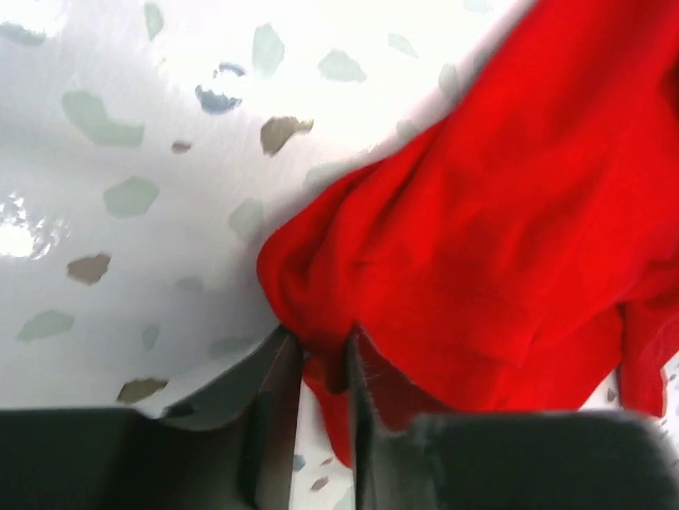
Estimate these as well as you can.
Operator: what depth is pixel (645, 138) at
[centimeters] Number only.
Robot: 19.5
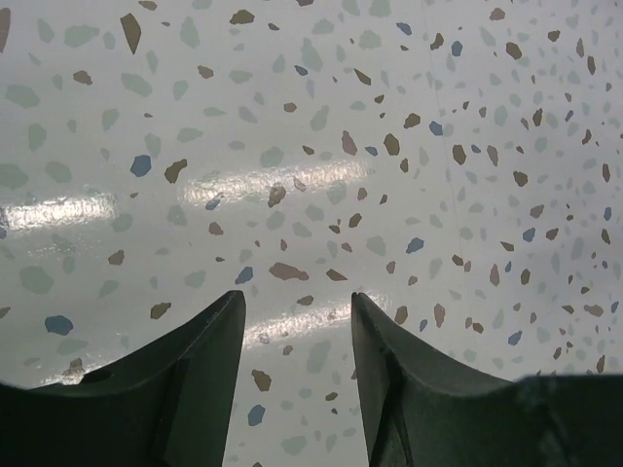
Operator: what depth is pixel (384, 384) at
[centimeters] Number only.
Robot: 8.3
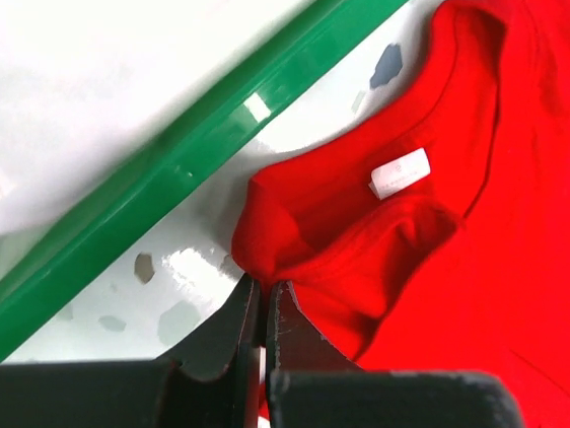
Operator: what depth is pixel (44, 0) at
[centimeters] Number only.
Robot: 12.7
